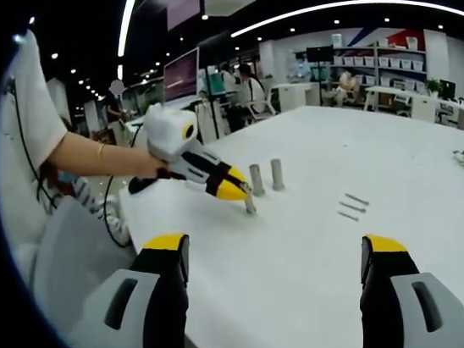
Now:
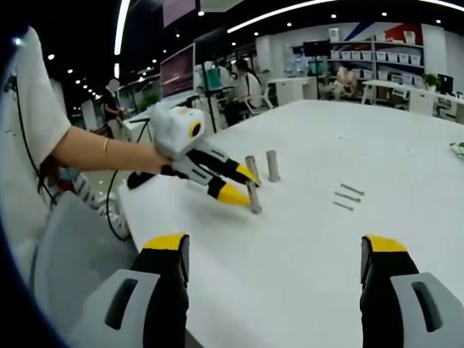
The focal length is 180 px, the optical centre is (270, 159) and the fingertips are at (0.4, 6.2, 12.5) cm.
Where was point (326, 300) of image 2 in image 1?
[327, 305]
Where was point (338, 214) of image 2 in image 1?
[342, 223]
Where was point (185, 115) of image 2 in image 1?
[178, 117]
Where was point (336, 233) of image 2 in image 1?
[340, 242]
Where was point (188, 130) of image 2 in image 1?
[181, 132]
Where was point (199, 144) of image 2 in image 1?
[192, 146]
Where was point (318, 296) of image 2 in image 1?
[320, 302]
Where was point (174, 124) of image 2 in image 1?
[168, 125]
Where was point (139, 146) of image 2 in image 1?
[134, 150]
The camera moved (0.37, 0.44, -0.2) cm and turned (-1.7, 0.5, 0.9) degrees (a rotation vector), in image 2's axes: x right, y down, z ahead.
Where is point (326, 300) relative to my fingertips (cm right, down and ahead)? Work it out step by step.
Same point in image 1: (327, 305)
Lens distortion: too large to triangulate
Depth by eye ≈ 14.8 cm
Right of the camera ≈ 6.3 cm
Down from the camera ≈ 15.8 cm
From the fingertips = (right, down, depth) − fingertips = (6.3, 15.8, 14.8) − (0.4, 6.2, 12.5) = (5.9, 9.6, 2.3) cm
Between the fingers? no
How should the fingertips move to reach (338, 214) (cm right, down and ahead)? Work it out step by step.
Same point in image 1: (342, 223)
Lens distortion: too large to triangulate
Depth by eye ≈ 26.7 cm
Right of the camera ≈ 11.1 cm
Down from the camera ≈ 8.9 cm
From the fingertips = (right, down, depth) − fingertips = (11.1, 8.9, 26.7) − (0.4, 6.2, 12.5) = (10.7, 2.7, 14.2) cm
Between the fingers? no
